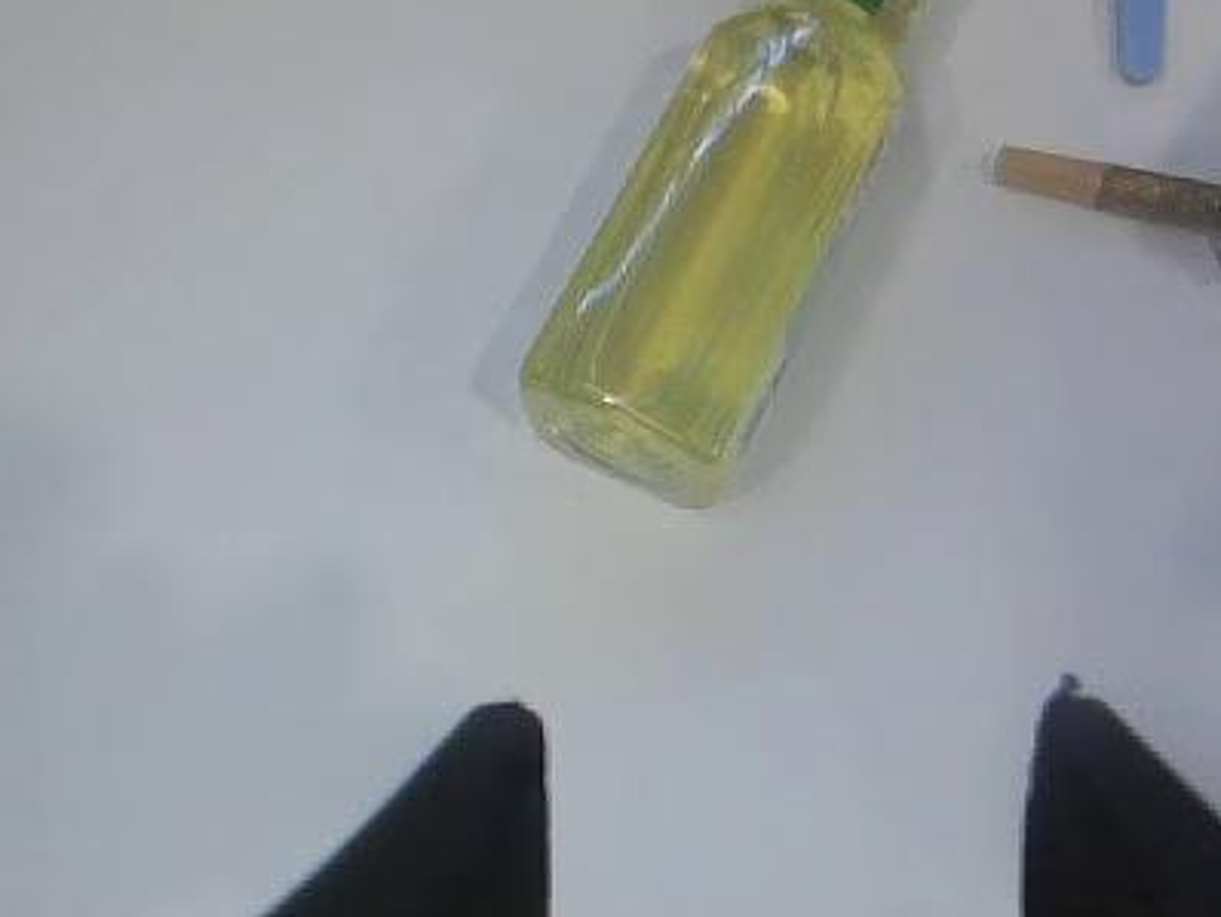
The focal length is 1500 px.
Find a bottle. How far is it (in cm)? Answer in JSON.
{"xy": [661, 348], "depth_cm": 38.8}
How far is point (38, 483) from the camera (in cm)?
42.6
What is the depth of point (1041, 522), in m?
0.44
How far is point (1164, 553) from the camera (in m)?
0.44
